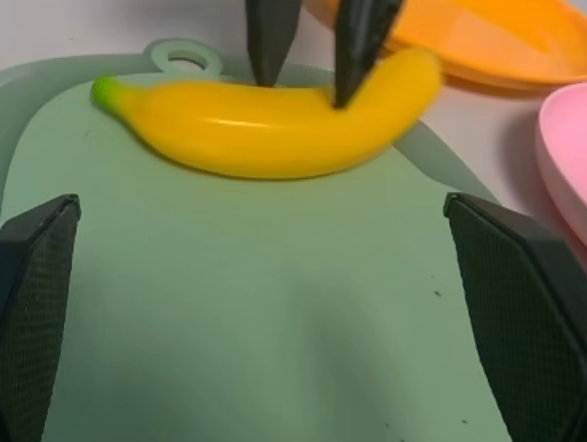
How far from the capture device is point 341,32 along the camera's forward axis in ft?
0.799

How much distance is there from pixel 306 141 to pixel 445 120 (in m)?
0.111

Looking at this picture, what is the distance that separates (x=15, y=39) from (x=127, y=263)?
0.473 ft

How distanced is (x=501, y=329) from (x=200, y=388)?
9.6cm

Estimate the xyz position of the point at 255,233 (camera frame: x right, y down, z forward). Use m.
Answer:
(-0.014, 0.004, 0.229)

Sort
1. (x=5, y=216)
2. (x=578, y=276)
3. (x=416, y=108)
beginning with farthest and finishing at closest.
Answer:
(x=416, y=108) > (x=5, y=216) > (x=578, y=276)

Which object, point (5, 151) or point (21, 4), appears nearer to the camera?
point (5, 151)

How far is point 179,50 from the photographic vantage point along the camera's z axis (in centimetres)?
30.0

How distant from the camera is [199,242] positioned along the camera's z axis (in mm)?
218

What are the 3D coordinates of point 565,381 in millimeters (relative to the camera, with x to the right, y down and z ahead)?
(36, 21, 91)

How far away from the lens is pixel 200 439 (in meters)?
0.168

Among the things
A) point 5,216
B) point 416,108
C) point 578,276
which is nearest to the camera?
point 578,276

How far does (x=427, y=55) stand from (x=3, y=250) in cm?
24.1

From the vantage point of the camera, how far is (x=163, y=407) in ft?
0.563

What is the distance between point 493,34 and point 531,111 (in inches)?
3.31

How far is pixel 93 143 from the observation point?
0.781ft

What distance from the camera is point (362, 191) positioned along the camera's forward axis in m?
0.264

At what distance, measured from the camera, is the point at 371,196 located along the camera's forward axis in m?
0.264

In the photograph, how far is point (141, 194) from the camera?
0.742ft

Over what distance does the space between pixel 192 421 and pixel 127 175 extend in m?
0.100

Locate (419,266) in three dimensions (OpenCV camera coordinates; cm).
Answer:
(4.6, 1.6, 24.1)

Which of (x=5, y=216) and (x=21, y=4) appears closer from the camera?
(x=5, y=216)
